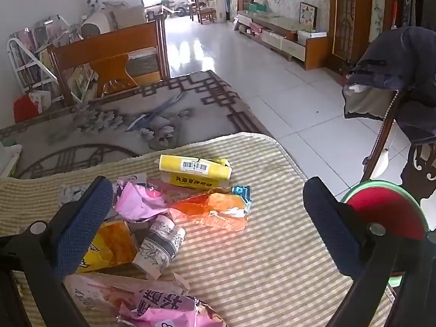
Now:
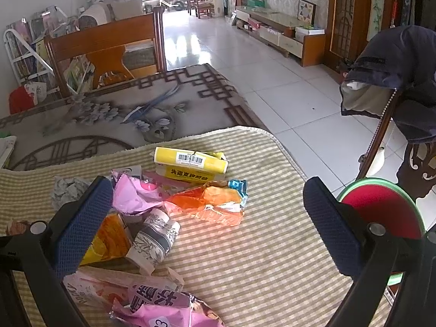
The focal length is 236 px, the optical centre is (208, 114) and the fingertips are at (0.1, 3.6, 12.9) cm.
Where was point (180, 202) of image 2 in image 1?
[184, 209]
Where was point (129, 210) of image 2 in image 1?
[135, 217]
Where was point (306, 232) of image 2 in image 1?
[309, 235]
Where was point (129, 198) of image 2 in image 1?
[134, 205]
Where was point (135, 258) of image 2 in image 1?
[142, 264]
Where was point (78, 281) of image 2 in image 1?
[85, 287]
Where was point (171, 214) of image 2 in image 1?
[177, 221]
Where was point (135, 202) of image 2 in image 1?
[140, 209]
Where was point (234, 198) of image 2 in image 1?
[238, 204]
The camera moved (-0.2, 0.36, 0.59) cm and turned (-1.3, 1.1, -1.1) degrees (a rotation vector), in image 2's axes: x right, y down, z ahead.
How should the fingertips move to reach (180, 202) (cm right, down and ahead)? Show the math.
In image 1: (184, 209)
Lens distortion: small
With the camera's turn undone = (184, 209) rotated by (1.3, -1.1, 1.1) degrees = (178, 203)
Parallax in x = 178 - 180 = -2 px, too small to triangulate
Depth by eye: about 26.7 cm
Right of the camera: about -3.4 cm
Down from the camera: about 10.6 cm
Offset = (right, down, depth) - fingertips = (-3.4, 10.6, 26.7) - (0.1, 3.6, 12.9) = (-3.5, 7.0, 13.8) cm
Between the fingers? no
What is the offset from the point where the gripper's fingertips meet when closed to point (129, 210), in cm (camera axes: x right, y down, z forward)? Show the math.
In image 1: (135, 217)
Lens distortion: too large to triangulate
Depth by eye: about 25.1 cm
Right of the camera: about -9.3 cm
Down from the camera: about 11.4 cm
Offset = (right, down, depth) - fingertips = (-9.3, 11.4, 25.1) - (0.1, 3.6, 12.9) = (-9.4, 7.8, 12.2) cm
Between the fingers? no
